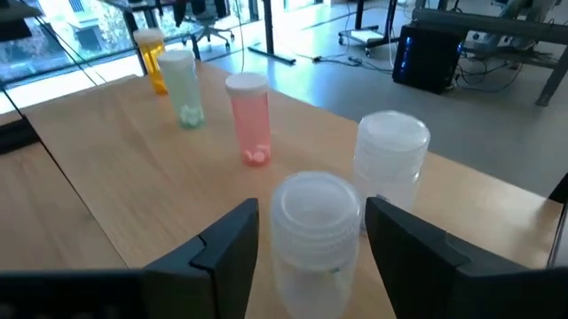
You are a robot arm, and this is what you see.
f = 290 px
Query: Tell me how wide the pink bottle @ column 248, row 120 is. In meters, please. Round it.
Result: 0.02m
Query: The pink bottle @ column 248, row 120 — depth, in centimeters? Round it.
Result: 19cm
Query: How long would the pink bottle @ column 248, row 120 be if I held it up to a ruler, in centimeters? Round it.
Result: 6cm
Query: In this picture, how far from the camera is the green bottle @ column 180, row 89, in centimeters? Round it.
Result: 23cm
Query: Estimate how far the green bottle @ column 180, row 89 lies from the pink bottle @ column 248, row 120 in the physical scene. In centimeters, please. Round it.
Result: 8cm
